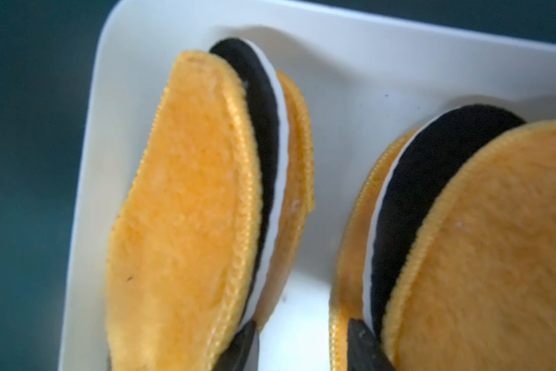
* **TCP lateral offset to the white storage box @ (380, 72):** 31 millimeters to the right
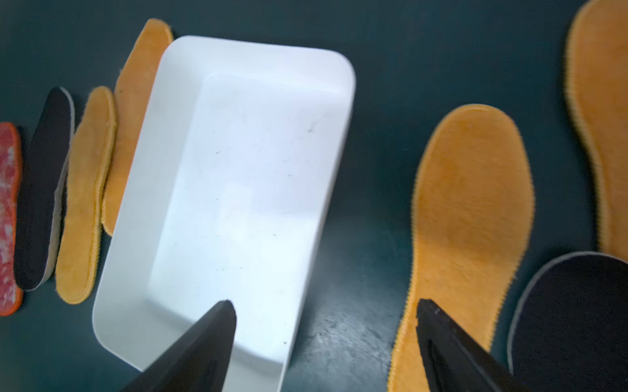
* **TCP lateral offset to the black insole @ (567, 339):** 164 millimeters to the right
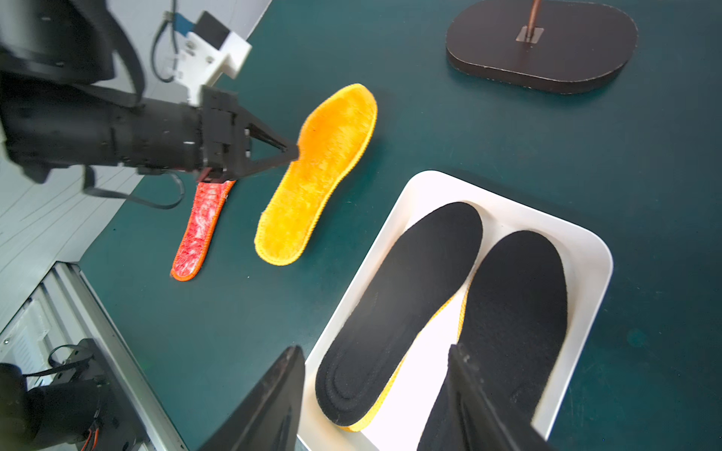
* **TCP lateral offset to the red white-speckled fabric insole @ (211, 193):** 263 millimeters to the left
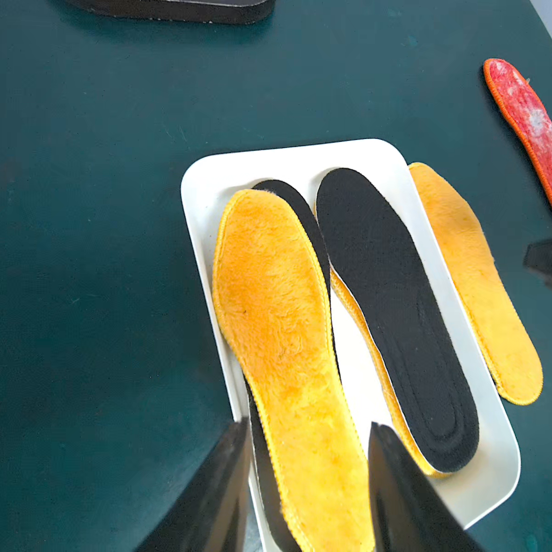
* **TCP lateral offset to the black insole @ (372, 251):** 49 millimeters to the right
